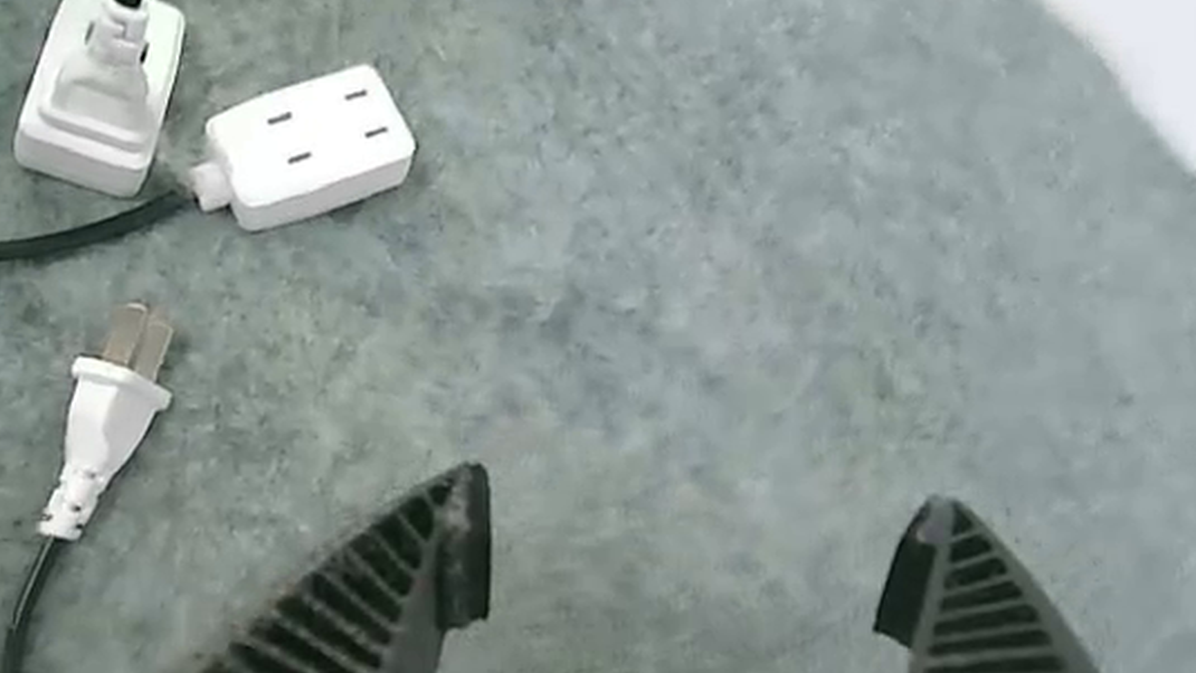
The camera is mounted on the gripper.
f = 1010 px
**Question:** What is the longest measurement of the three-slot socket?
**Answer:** Approximately 50 millimeters.

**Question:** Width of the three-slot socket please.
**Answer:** Approximately 33 millimeters.

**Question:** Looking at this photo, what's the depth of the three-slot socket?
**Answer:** Approximately 259 millimeters.

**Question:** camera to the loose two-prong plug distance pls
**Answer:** Approximately 221 millimeters.

